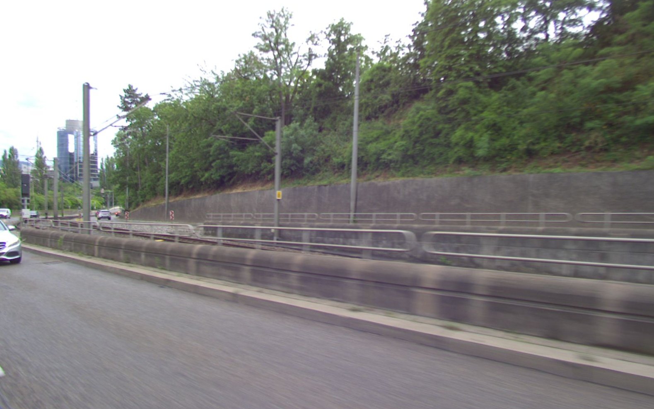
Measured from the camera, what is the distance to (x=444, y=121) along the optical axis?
1052 inches

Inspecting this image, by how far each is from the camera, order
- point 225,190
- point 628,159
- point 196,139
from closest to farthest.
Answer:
point 628,159
point 225,190
point 196,139

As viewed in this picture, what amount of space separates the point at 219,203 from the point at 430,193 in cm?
2357

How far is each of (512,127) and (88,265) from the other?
21739mm

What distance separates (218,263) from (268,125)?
3763 centimetres

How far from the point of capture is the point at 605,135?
66.3 ft

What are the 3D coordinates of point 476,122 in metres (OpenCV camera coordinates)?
(8.84, -4.72, 24.63)

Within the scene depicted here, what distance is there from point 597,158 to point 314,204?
17.6 metres

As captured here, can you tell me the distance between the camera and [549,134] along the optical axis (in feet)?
72.7

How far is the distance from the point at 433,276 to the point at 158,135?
2038 inches

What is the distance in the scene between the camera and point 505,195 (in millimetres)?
21248

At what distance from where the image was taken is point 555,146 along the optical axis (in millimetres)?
21476

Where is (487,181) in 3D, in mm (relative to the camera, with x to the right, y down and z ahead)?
(8441, -1158, 21896)

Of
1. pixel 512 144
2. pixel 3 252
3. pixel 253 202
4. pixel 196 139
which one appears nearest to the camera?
pixel 3 252

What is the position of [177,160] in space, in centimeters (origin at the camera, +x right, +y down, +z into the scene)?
(-1844, -529, 5040)

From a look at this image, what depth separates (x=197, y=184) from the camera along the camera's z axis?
1900 inches

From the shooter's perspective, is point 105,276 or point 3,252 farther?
point 3,252

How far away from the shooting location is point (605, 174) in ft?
60.6

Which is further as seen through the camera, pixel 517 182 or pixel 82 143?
pixel 517 182

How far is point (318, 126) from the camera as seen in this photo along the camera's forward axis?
3814 cm

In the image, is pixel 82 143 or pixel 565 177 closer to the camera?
pixel 82 143

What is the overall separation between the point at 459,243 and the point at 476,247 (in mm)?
604

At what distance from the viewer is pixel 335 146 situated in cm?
3337
